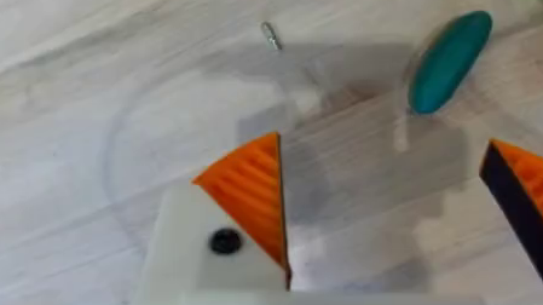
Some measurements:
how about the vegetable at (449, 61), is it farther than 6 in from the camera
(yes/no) yes
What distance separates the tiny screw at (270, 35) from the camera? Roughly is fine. approx. 36 cm
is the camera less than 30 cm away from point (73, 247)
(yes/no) no
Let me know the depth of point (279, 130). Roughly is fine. approx. 37 cm
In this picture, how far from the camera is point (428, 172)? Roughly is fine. approx. 36 cm
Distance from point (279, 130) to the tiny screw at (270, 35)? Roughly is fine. approx. 8 cm
